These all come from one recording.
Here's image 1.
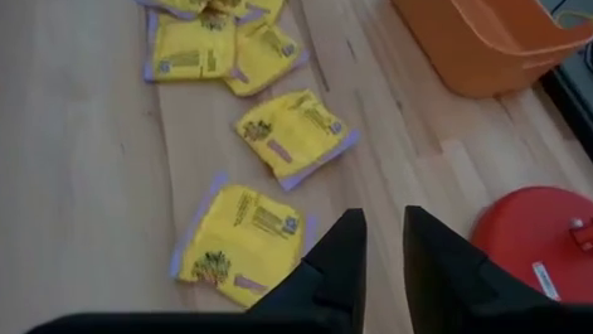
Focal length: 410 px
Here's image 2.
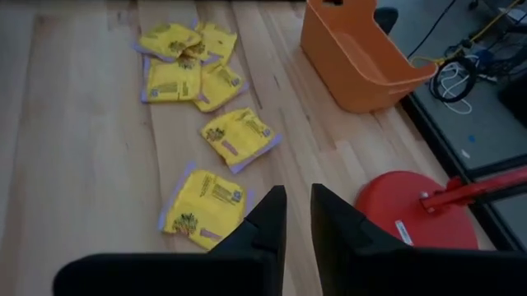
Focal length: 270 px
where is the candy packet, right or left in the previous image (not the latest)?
left

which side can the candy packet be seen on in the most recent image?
left

